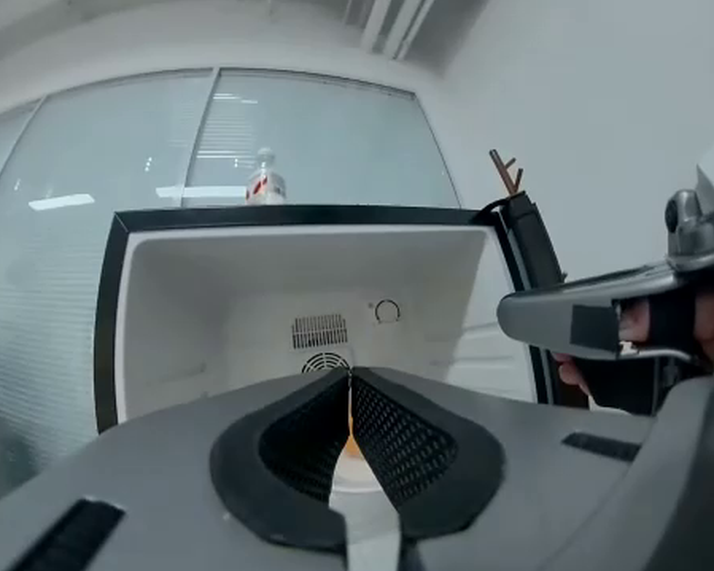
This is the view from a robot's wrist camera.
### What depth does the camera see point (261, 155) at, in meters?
Roughly 0.373 m.

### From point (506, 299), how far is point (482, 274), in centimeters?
Roughly 14.0 cm.

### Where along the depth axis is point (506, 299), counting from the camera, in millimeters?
Roughly 154 mm.

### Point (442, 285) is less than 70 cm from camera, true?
Yes.

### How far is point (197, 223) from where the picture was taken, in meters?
Roughly 0.168 m.

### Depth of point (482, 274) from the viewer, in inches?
Roughly 11.1 in.

